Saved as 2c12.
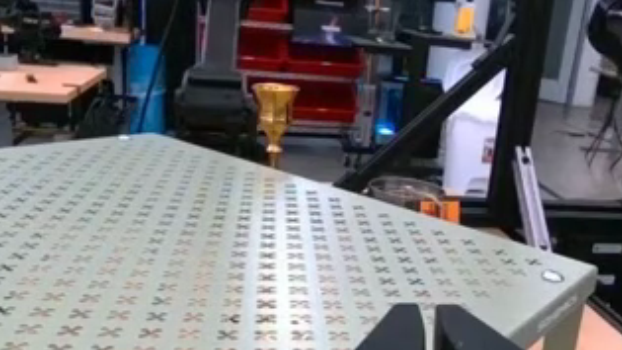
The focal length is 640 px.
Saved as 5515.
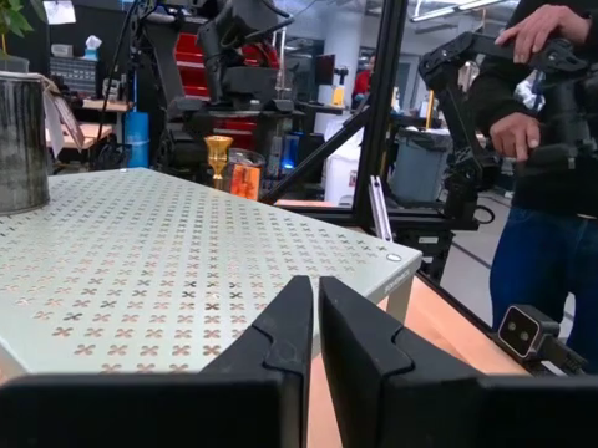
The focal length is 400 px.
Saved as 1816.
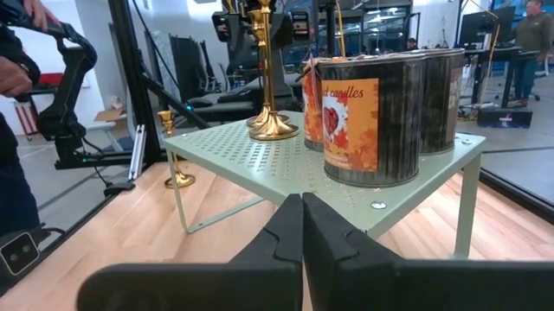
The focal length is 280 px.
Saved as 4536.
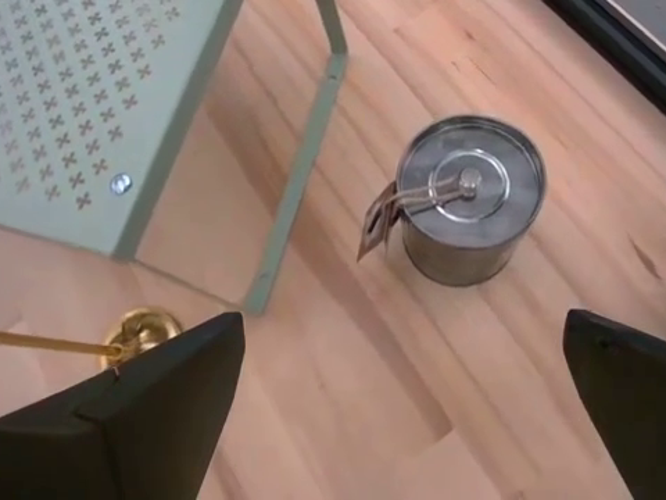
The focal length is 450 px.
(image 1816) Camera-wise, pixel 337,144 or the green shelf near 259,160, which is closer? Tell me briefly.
Pixel 337,144 is closer.

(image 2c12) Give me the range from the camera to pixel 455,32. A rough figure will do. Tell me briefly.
About 3524 millimeters from the camera.

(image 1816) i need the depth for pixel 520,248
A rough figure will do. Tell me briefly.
350 millimeters or so.

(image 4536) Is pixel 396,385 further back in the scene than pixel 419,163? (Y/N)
Y

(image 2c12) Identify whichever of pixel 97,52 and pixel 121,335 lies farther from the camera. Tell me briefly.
Pixel 97,52 is the farther one.

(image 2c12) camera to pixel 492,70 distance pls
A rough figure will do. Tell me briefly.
Looks like 745 millimeters.

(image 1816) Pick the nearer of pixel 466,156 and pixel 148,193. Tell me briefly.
Pixel 466,156 is closest.

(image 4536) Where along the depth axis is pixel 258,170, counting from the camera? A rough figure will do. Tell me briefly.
Approximately 359 millimeters.

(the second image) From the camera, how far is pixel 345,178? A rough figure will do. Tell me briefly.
Its depth is about 874 millimeters.

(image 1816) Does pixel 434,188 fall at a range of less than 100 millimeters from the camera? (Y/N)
N

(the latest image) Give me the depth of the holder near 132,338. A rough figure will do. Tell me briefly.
Maybe 326 millimeters.

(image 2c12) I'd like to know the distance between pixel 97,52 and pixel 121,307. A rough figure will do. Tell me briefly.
Looks like 4482 millimeters.

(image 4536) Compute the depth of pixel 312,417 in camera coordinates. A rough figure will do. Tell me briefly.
It's roughly 296 millimeters from the lens.

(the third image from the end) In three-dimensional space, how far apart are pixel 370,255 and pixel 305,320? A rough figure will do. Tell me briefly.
They're about 189 millimeters apart.

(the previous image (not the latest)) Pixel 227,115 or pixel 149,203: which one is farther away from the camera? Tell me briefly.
Pixel 227,115 sits farther back.

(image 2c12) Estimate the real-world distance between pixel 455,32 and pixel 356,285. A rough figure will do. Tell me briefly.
~3484 millimeters

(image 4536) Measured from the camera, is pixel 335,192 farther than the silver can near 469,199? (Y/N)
Y

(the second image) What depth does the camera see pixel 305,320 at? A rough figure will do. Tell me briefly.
Around 78 millimeters.

